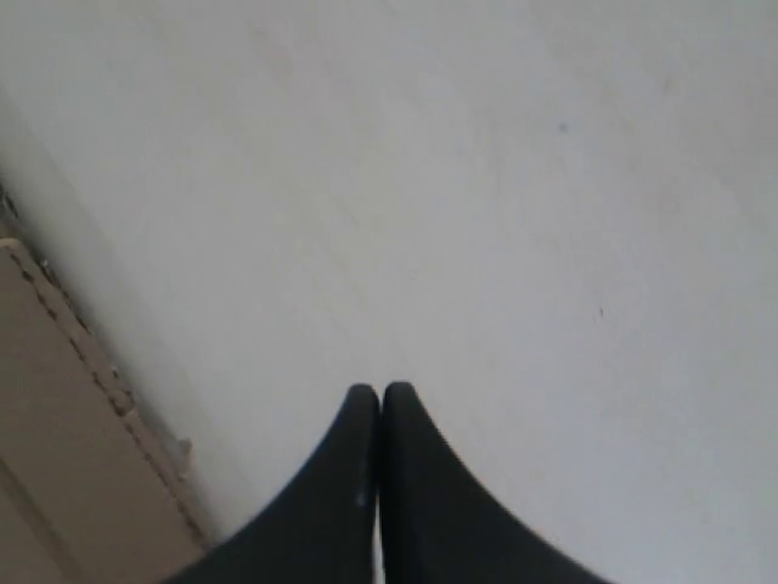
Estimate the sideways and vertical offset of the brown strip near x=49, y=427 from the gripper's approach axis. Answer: left: 13.1 cm; down: 6.9 cm
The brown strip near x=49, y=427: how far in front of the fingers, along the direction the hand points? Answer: about 10.0 cm
